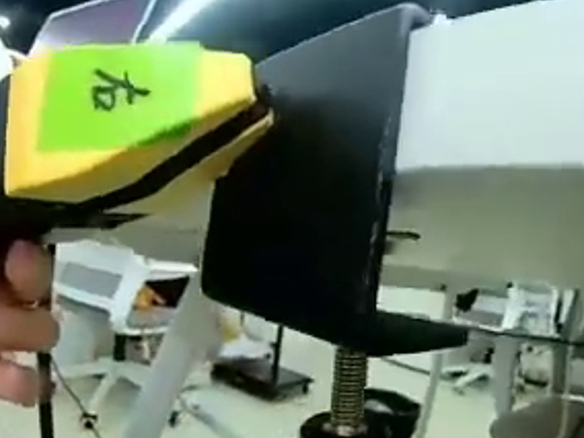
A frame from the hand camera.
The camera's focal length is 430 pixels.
point (95, 424) depth (from camera) (mm):
1252
closer one (point (219, 161), point (118, 313)):
point (219, 161)
closer: point (307, 309) or point (126, 198):
point (307, 309)
depth of point (282, 239) (mm):
75
lens-to-point (249, 161) distance (mm):
87
